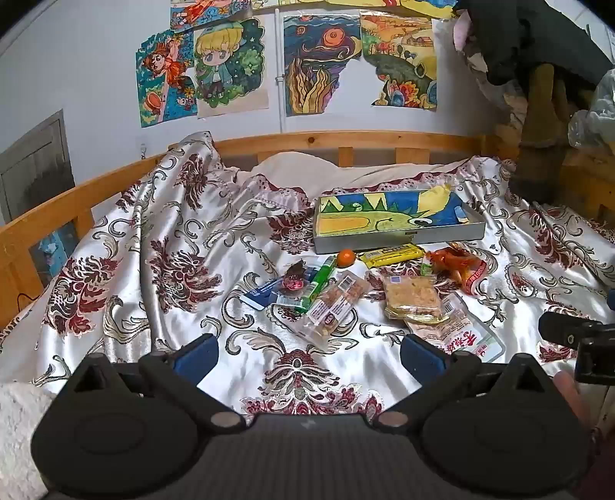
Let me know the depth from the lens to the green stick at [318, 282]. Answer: 42.9 cm
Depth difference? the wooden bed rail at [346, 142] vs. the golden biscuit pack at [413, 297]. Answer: 46.8 cm
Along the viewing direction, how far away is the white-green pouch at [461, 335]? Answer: 29.6 cm
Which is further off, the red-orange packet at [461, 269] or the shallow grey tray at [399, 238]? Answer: The shallow grey tray
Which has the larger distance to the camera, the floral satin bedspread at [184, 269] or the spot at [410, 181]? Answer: The spot at [410, 181]
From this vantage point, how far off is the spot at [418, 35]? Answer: 68.3 cm
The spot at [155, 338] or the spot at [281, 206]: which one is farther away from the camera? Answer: The spot at [281, 206]
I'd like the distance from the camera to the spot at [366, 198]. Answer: 72.9 cm
